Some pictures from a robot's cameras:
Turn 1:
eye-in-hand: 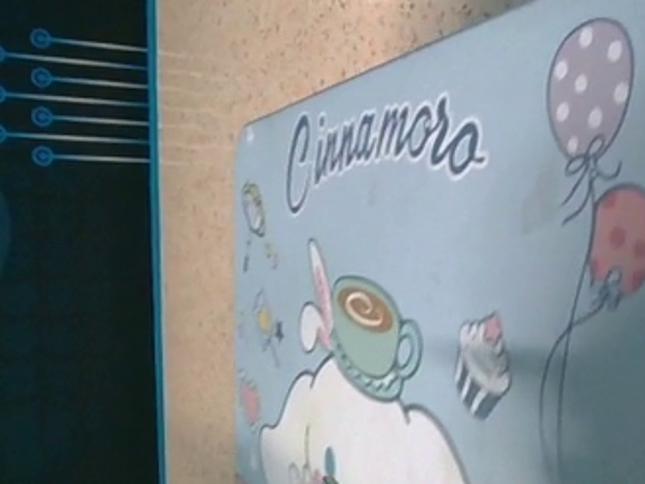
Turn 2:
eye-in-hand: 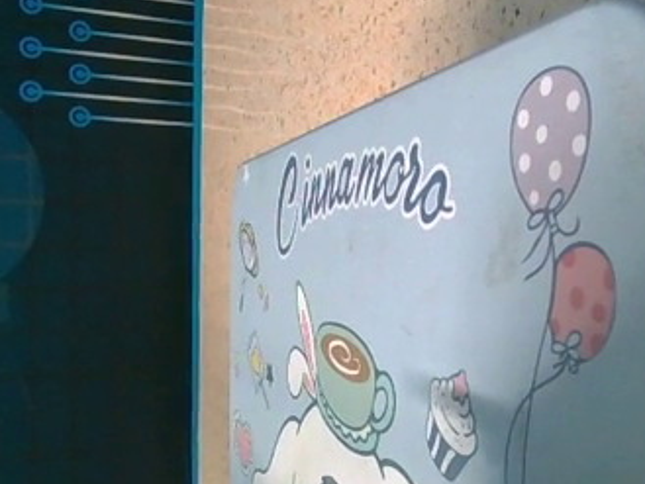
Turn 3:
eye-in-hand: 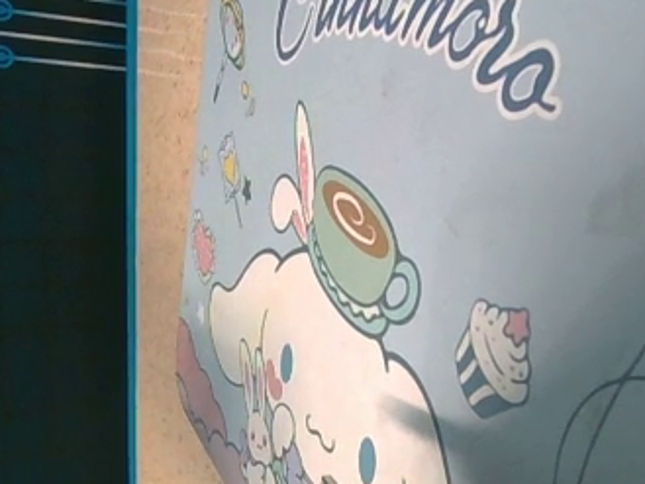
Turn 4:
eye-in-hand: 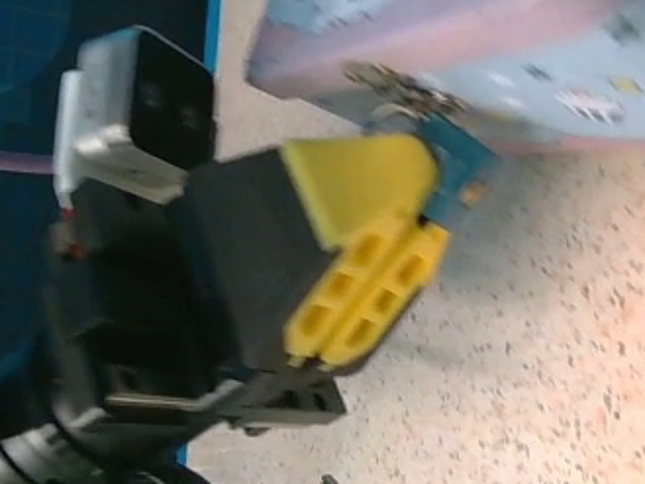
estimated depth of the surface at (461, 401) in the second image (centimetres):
10.0
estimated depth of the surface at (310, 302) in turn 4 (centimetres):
20.0
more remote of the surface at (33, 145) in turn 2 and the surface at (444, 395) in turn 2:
surface at (33, 145) in turn 2
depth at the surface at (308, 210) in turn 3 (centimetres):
14.0
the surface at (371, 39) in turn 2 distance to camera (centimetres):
32.5
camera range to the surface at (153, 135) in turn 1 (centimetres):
78.0
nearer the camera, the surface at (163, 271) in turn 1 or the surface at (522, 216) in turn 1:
surface at (522, 216) in turn 1
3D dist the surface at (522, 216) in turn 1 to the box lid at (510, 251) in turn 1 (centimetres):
0.5
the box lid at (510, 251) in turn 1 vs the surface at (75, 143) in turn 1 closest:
box lid at (510, 251) in turn 1
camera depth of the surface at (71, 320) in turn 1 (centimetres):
73.8
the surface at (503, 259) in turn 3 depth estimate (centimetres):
9.1
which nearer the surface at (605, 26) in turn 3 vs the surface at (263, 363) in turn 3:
surface at (605, 26) in turn 3
